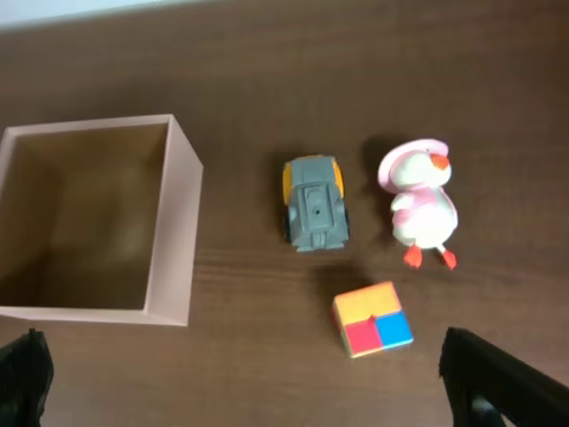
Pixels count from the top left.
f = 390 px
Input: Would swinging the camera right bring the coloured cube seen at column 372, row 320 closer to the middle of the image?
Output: yes
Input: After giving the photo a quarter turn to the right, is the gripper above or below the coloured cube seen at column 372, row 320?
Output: above
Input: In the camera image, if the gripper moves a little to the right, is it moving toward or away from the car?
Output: toward
